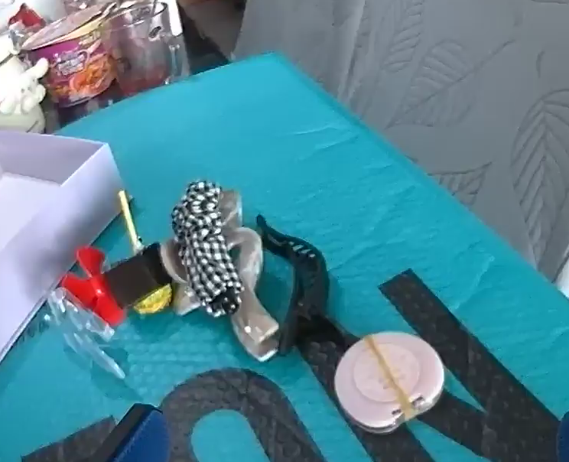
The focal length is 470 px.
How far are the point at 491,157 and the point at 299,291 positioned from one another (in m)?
0.27

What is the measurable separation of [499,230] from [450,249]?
0.573 feet

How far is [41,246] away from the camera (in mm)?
311

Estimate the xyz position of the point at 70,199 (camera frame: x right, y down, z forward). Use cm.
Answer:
(-16.2, -2.6, 33.0)

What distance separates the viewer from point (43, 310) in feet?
1.03

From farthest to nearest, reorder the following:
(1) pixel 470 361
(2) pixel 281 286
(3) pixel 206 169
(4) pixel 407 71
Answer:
(4) pixel 407 71 > (3) pixel 206 169 > (2) pixel 281 286 > (1) pixel 470 361

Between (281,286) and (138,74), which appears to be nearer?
(281,286)

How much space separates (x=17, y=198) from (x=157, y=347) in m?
0.27

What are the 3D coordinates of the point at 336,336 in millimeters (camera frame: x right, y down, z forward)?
(29, 59, 259)

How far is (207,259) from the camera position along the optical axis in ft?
0.80

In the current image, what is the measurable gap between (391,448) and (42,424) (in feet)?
0.67

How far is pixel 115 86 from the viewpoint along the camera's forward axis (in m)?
0.62

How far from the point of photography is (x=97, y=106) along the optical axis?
0.58 m

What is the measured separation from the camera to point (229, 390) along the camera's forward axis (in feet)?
0.80

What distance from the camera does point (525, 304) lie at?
24.1 cm

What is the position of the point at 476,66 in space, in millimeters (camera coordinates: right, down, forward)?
(190, -172, 433)

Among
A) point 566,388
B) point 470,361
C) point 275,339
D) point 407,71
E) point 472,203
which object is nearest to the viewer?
point 566,388

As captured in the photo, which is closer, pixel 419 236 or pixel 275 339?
pixel 275 339

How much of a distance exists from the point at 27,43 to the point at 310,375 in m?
0.60

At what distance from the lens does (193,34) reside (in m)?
0.74

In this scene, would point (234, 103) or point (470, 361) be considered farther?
point (234, 103)

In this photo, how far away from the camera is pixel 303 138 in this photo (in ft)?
1.32

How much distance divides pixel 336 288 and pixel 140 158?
0.805ft
